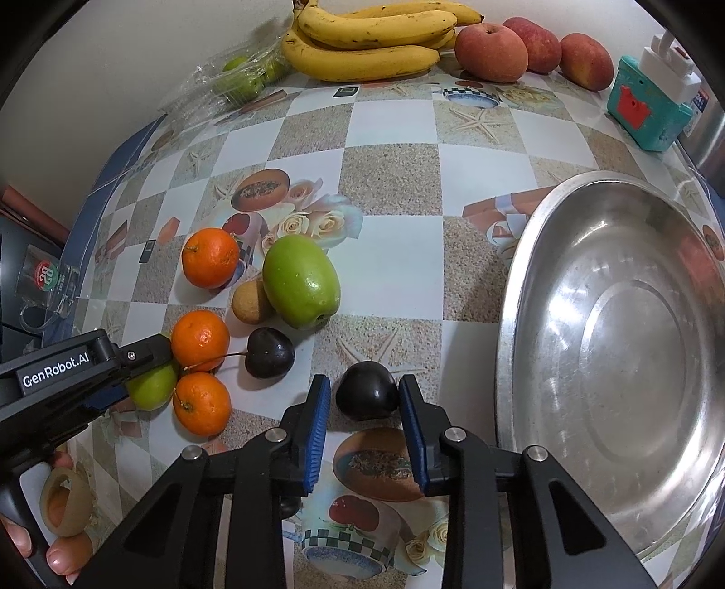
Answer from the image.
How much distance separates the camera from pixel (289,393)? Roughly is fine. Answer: 14 cm
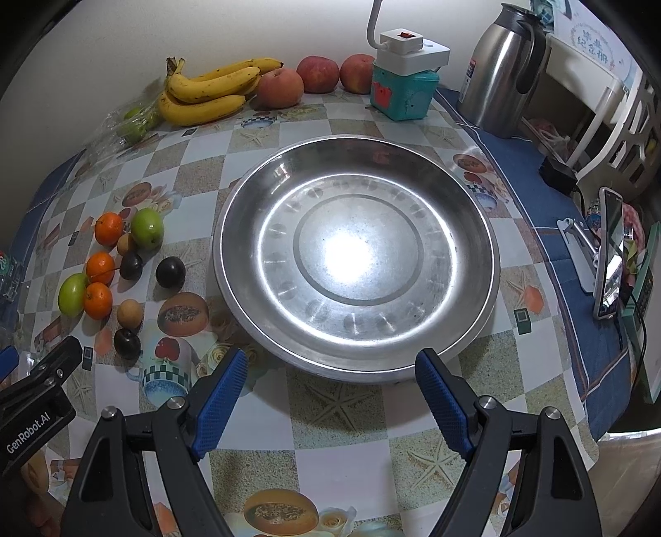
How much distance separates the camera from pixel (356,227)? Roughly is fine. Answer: 22 cm
